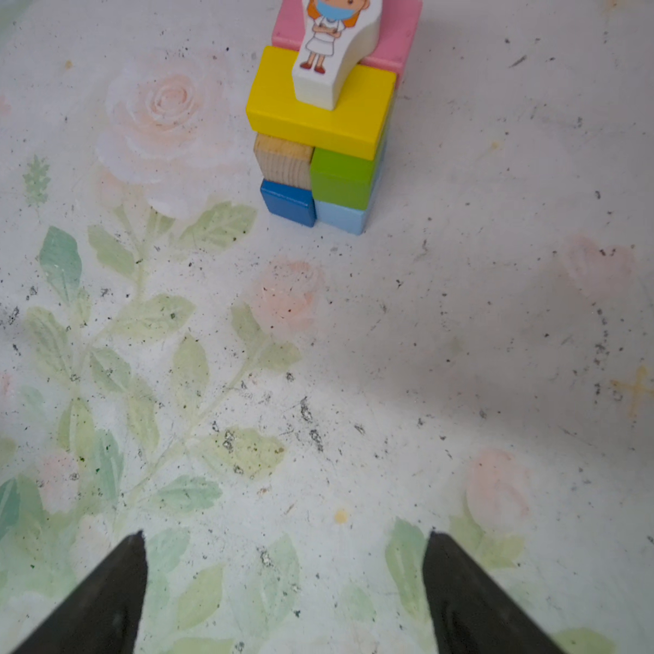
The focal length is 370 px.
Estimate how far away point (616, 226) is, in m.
0.205
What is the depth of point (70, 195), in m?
0.259
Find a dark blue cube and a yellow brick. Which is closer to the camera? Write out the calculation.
Dark blue cube: at (290, 203), depth ≈ 20.6 cm
Yellow brick: at (345, 130), depth ≈ 15.5 cm
Depths: 15.5 < 20.6
Answer: yellow brick
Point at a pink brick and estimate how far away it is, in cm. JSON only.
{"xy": [388, 58], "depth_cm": 15.4}
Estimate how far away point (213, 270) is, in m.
0.239
